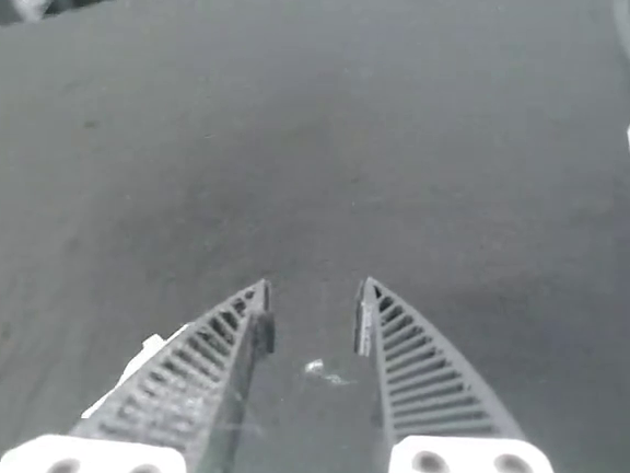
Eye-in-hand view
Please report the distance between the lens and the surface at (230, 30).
13.0 in.
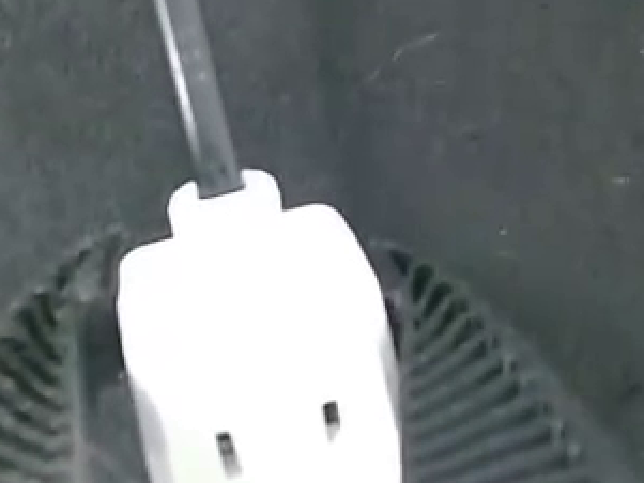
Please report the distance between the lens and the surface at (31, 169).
5.1 in.
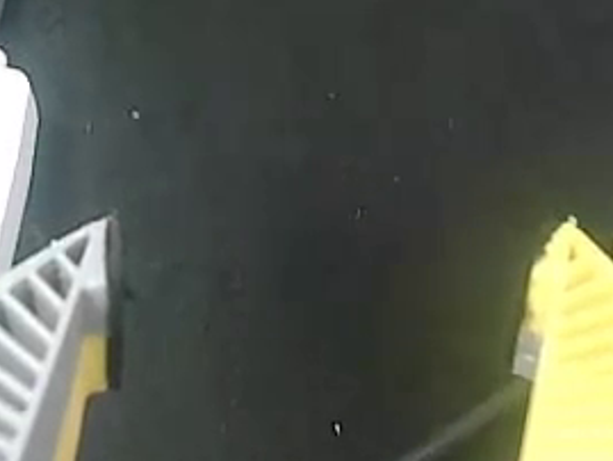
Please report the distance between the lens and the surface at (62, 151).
8.3 in.
